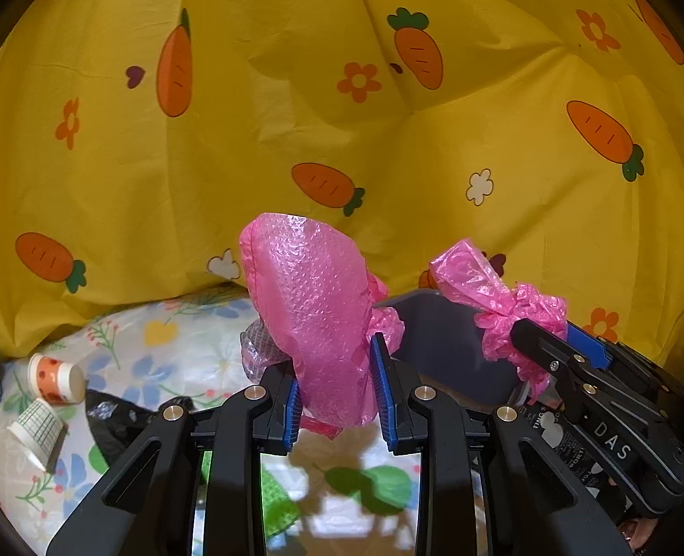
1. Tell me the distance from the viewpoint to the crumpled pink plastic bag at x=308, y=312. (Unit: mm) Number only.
80
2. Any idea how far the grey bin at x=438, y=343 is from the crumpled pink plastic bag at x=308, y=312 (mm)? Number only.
441
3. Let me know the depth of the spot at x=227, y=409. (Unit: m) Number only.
0.069
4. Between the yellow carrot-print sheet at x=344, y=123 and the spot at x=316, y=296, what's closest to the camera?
spot at x=316, y=296
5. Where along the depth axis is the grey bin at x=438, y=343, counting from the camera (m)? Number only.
0.465
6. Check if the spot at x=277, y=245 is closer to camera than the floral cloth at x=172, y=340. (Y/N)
Y
